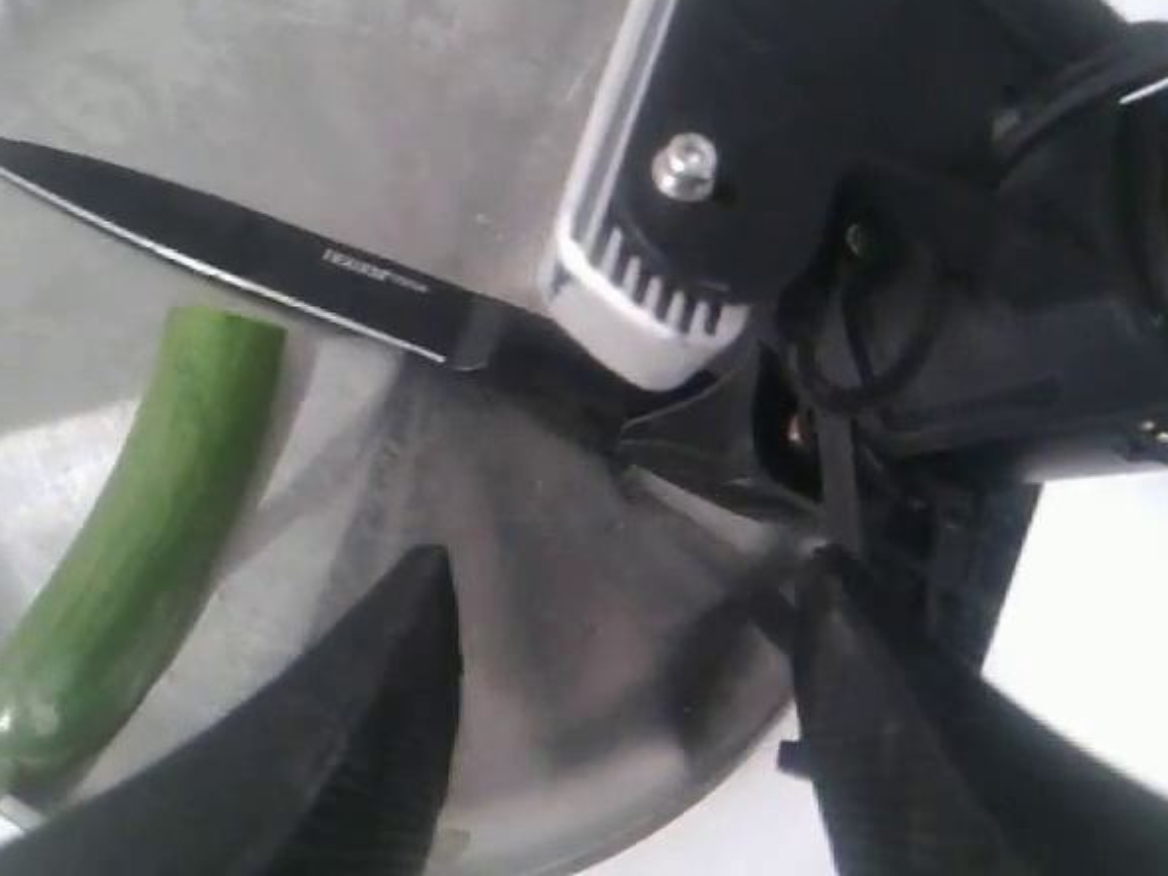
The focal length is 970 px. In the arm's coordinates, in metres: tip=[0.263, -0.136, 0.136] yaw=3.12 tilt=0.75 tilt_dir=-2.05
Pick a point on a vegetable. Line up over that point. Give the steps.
Vegetable: at (121, 600)
Where the gripper would land: (428, 637)
Error right in the image ≈ -0.062 m
Error up in the image ≈ 0.007 m
Image right, in the arm's axes = (cos(yaw), sin(yaw)) = (cos(3.12), sin(3.12)) = (-1.000, 0.022)
Image up, in the arm's axes = (-sin(yaw), cos(yaw)) = (-0.022, -1.000)
Move = error right × image right + error up × image up = -0.062 × (-1.000, 0.022) + 0.007 × (-0.022, -1.000) = (0.062, -0.008) m
Target = tip + move = (0.263, -0.136) + (0.062, -0.008) = (0.325, -0.144) m
Length of the move = √(0.062² + (-0.008)²) = 0.063 m
Already lined up (within 0.02 m)? 0.063 ≥ 0.02, so no
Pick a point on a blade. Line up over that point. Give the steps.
Blade: at (368, 293)
Where the gripper would land: (428, 637)
Error right in the image ≈ -0.021 m
Error up in the image ≈ 0.079 m
Image right, in the arm's axes = (cos(yaw), sin(yaw)) = (cos(3.12), sin(3.12)) = (-1.000, 0.022)
Image up, in the arm's axes = (-sin(yaw), cos(yaw)) = (-0.022, -1.000)
Move = error right × image right + error up × image up = -0.021 × (-1.000, 0.022) + 0.079 × (-0.022, -1.000) = (0.019, -0.079) m
Target = tip + move = (0.263, -0.136) + (0.019, -0.079) = (0.282, -0.215) m
Length of the move = √(0.019² + (-0.079)²) = 0.081 m
Already lined up (within 0.02 m)? 0.081 ≥ 0.02, so no
